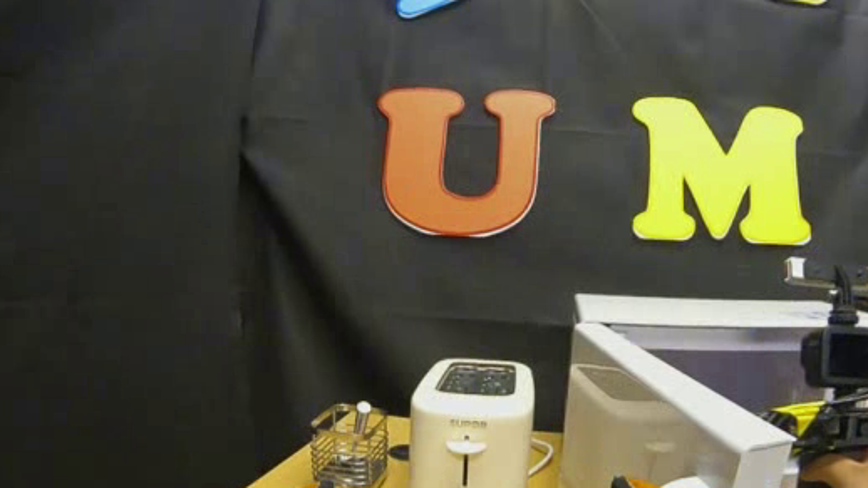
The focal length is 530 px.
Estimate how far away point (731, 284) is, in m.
0.858
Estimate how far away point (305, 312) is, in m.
0.878
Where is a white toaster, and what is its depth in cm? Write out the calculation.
Pixel: (470, 446)
Opposite edges: (411, 441), (530, 446)
Span in pixels = √((530 - 411)² + (446 - 441)²) = 119 px
Real span ≈ 11.0 cm
Depth = focal length · real span / span in pixels = 530 · 11.0 / 119 = 49.0 cm
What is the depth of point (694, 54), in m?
0.876
